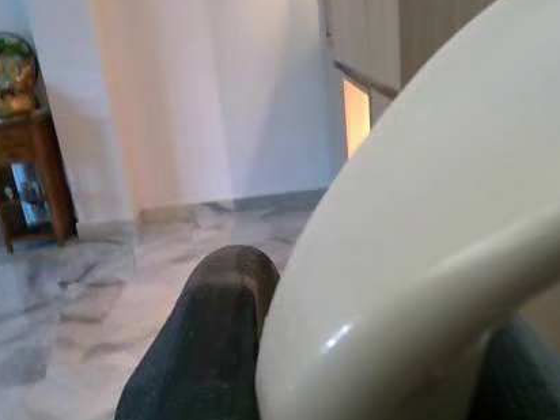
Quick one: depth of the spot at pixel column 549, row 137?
5.8 cm

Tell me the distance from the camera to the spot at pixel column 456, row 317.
6.0 cm

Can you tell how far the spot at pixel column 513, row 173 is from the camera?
5.8 cm

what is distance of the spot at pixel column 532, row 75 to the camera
6.3 cm

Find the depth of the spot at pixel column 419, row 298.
6.0 cm

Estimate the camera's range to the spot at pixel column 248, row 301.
6.9 cm

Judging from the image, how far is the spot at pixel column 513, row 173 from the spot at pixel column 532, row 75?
1.2 cm

